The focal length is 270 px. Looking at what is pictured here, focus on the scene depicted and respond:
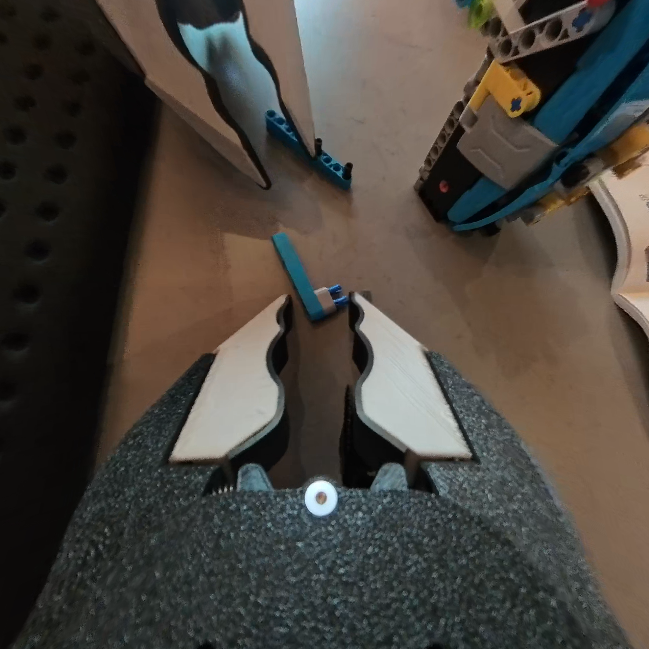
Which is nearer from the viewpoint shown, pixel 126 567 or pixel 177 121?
pixel 126 567

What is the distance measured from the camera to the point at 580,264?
0.586 ft

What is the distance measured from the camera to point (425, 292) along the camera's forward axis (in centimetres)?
16.5

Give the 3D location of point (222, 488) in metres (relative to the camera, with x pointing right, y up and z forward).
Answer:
(-0.024, -0.038, 0.063)

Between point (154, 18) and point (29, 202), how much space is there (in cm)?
10.2

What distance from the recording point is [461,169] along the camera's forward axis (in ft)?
0.469

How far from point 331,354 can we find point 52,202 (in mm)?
160

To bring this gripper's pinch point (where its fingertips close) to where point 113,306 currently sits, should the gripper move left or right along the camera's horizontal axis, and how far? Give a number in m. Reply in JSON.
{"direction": "left", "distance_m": 0.110}

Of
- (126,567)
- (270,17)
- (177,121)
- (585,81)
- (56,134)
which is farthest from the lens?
(177,121)

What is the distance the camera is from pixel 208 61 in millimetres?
189

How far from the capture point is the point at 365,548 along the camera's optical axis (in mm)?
45

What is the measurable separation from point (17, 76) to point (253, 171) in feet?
0.461

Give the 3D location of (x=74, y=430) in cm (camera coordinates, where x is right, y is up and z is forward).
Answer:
(-11.4, -4.8, 12.4)

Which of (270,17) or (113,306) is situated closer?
(270,17)

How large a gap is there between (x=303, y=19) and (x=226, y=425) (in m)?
0.290

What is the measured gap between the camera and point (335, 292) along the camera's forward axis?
0.156 meters

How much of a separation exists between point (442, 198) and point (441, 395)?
0.134 meters

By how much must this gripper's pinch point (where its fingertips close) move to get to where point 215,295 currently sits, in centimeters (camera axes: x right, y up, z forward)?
(-6.1, 0.1, 0.1)

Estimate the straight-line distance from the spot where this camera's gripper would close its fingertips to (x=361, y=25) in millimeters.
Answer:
225

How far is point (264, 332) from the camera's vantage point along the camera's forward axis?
103 millimetres

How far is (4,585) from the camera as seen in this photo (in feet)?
0.340

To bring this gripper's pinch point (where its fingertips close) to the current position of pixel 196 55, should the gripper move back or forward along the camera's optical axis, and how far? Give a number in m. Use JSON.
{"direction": "forward", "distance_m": 0.036}

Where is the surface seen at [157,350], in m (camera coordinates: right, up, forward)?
(-0.089, -0.014, 0.144)

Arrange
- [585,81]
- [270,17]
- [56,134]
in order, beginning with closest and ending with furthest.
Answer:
[585,81] → [270,17] → [56,134]

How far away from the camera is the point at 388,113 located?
7.61 inches

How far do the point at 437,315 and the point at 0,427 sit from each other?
213mm

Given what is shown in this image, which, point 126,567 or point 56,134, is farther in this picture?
point 56,134
